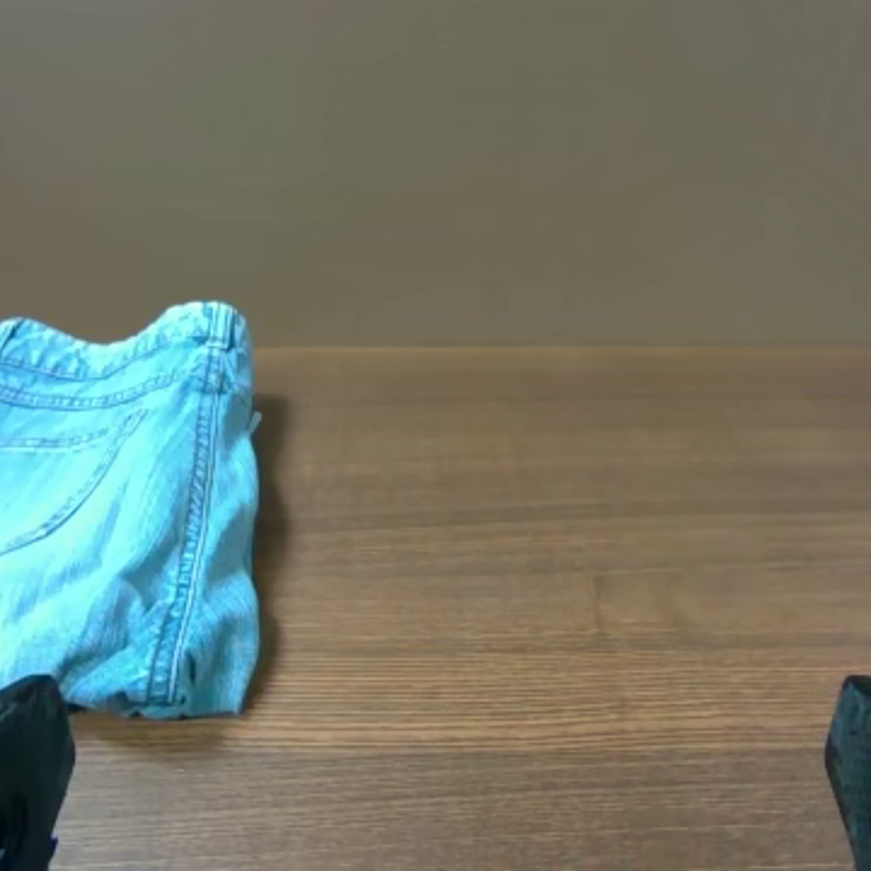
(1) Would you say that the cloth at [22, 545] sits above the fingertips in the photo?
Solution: yes
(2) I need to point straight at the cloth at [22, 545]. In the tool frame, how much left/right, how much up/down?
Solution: 19.0 centimeters left and 12.1 centimeters down
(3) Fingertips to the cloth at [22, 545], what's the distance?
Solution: 31.2 centimeters
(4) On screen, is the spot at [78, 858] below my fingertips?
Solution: yes
